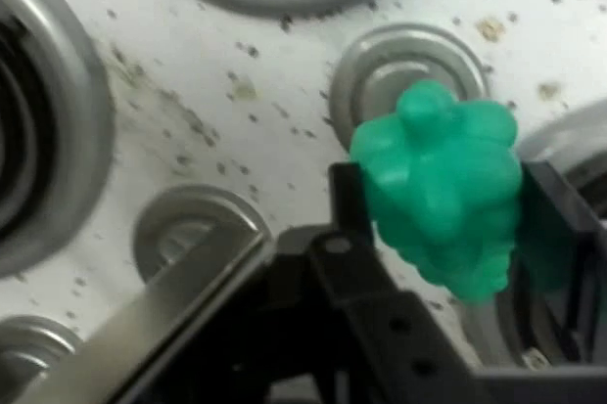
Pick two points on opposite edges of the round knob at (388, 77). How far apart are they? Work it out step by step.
Physical size ≈ 4.8 cm
Endpoints: (329, 97), (470, 50)
Size in pixels = √((470 − 329)² + (97 − 50)²) = 149 px
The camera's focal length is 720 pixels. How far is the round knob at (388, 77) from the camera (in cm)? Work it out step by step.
Distance from the camera = focal length × physical size / size in pixels = 720 × 4.8 / 149 = 23.2 cm
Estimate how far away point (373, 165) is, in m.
0.163
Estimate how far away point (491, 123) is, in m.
0.163
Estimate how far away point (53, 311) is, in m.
0.282
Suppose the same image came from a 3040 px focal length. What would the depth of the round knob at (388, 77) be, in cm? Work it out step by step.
Distance from the camera = focal length × physical size / size in pixels = 3040 × 4.8 / 149 = 97.9 cm
